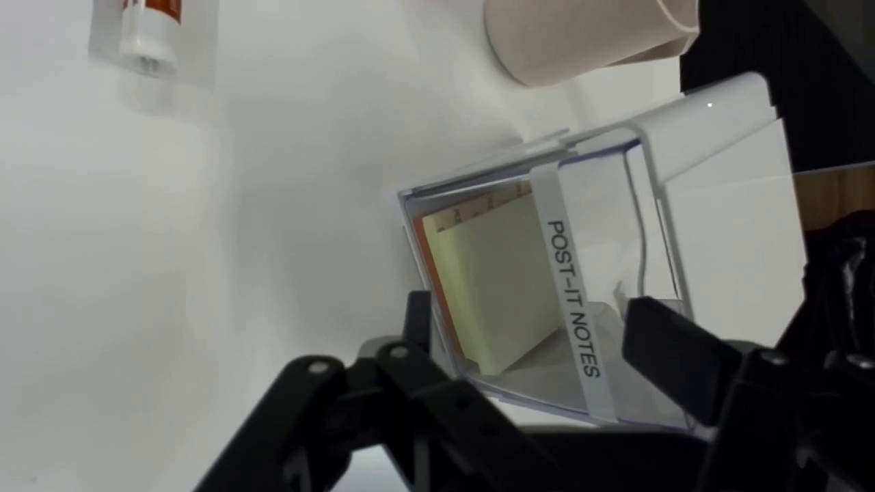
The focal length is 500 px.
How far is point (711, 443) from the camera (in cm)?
8.4
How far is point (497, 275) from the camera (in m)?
0.212
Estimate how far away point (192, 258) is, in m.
0.195
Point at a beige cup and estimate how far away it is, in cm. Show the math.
Position in the image: (557, 38)
Edge pixels: (491, 43), (692, 43)
Size in the image = 692 − 491 = 201 px
Real size ≈ 11.2 cm
Depth = focal length × real size / size in the image = 500 × 11.2 / 201 = 27.9 cm
